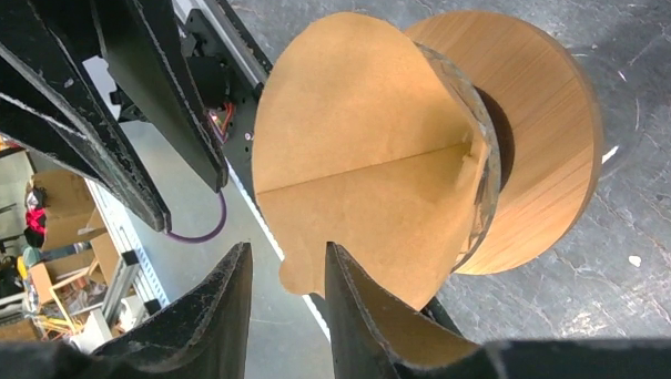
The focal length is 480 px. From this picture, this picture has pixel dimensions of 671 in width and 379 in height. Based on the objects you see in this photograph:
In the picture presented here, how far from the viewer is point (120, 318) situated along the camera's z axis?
0.983m

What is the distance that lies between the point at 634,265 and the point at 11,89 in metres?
0.348

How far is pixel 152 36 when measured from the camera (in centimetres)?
14.0

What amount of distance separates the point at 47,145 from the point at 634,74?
0.314 metres

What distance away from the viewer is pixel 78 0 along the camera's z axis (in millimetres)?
152

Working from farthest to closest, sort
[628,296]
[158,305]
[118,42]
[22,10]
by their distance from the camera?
1. [158,305]
2. [628,296]
3. [118,42]
4. [22,10]

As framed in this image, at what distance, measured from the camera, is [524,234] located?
0.208 meters

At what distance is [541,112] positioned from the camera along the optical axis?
0.194 m

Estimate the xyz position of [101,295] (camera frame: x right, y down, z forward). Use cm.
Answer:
(-156.0, 70.6, 304.5)

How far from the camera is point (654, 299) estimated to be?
31.3 cm

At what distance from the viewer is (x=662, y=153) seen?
0.971 ft

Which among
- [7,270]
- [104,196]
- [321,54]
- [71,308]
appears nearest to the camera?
[321,54]

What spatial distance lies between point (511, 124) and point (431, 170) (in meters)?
0.040

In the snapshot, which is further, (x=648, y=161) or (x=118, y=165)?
(x=648, y=161)

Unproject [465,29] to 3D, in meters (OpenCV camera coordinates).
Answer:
(0.054, -0.068, 0.208)

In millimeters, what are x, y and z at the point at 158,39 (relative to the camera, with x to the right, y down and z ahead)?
(-54, -46, 141)

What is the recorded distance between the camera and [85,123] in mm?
129

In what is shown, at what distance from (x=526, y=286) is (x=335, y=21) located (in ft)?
0.914

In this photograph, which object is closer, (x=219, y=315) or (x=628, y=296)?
(x=219, y=315)

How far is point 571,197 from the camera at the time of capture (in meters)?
0.193

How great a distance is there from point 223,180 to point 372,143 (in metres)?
0.079

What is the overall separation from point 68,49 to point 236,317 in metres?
0.088

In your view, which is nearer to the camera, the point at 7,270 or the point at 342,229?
the point at 342,229
